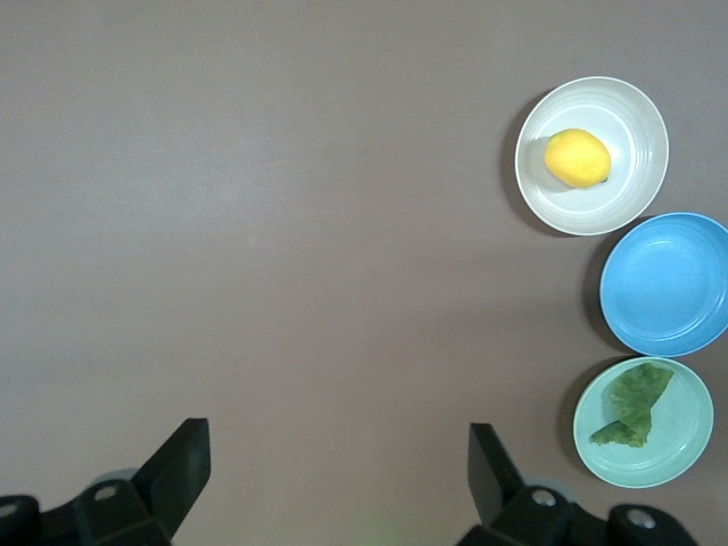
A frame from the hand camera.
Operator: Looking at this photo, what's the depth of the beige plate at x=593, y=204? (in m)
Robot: It's about 0.581 m away.
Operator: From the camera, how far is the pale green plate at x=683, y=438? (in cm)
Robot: 63.8 cm or so.
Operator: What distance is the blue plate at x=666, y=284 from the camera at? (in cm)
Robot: 60.1 cm.
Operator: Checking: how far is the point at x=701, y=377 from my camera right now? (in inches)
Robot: 24.8 in or so.
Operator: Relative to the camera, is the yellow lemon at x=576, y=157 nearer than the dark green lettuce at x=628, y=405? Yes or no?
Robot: yes
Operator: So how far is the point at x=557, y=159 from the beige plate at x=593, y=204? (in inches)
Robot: I'd say 3.8 in.
